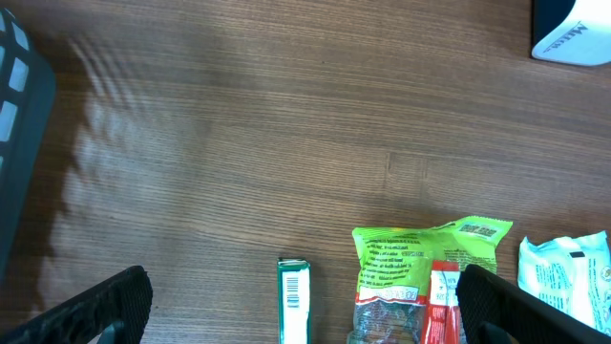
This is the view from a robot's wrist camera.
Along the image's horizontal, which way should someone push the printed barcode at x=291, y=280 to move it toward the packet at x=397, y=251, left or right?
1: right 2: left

1

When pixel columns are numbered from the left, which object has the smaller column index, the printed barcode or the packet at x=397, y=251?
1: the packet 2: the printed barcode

2

